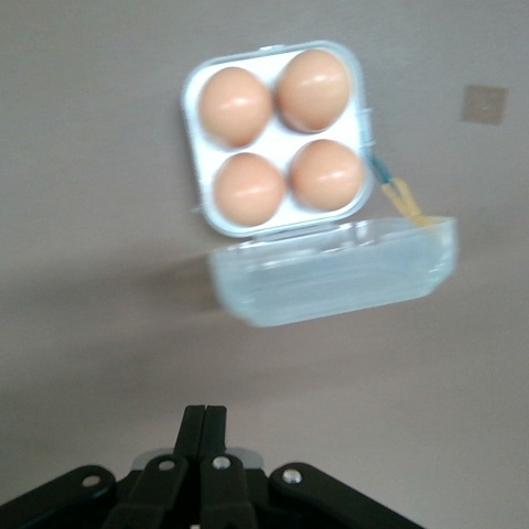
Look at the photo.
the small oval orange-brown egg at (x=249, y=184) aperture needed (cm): 4
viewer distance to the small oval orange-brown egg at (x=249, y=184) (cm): 23
